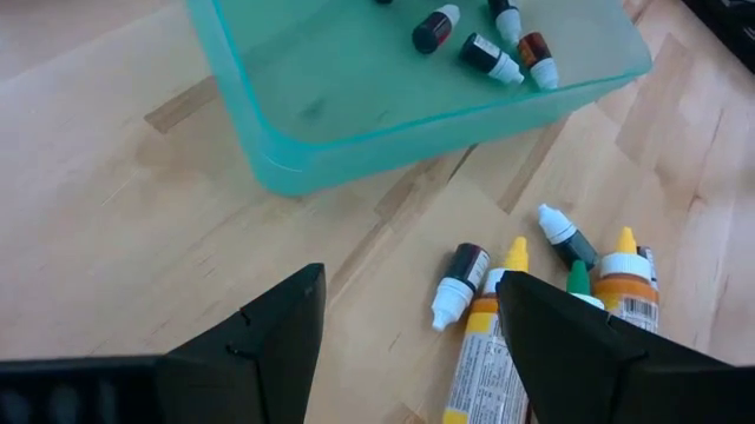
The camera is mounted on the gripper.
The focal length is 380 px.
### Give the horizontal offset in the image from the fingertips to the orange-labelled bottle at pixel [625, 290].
5.2 inches to the right

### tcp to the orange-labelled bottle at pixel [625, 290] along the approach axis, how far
about 3.8 inches

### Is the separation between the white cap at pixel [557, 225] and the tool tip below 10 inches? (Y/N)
Y

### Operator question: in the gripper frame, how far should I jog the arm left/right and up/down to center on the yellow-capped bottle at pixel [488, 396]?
1.5 inches to the right, 3.0 inches down

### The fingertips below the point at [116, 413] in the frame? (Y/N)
N

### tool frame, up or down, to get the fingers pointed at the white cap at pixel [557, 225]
down

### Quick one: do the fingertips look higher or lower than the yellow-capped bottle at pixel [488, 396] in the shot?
higher

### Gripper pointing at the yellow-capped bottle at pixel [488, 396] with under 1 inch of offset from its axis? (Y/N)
N

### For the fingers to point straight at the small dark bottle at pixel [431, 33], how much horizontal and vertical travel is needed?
0.8 inches to the right, 3.2 inches up

